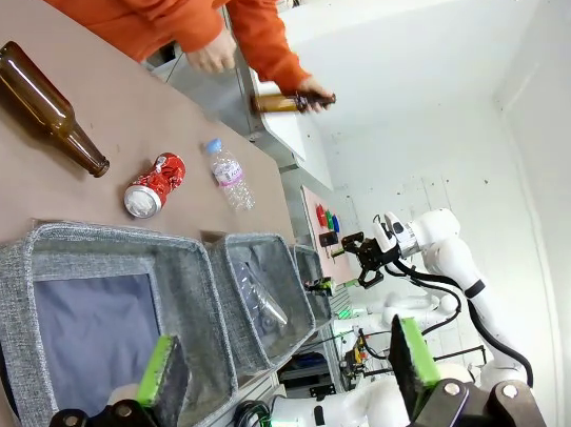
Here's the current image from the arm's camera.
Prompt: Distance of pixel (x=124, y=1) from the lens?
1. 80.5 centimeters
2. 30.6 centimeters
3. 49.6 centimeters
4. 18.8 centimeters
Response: 3

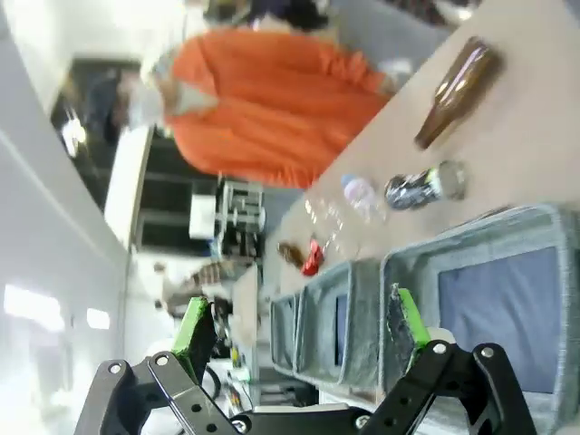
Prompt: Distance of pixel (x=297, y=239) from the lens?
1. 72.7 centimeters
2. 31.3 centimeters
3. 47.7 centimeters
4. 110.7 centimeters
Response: 4

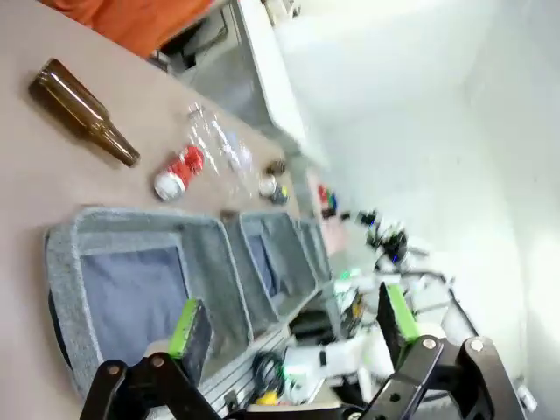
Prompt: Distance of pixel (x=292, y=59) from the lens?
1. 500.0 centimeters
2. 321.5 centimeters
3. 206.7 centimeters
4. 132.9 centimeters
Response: 3

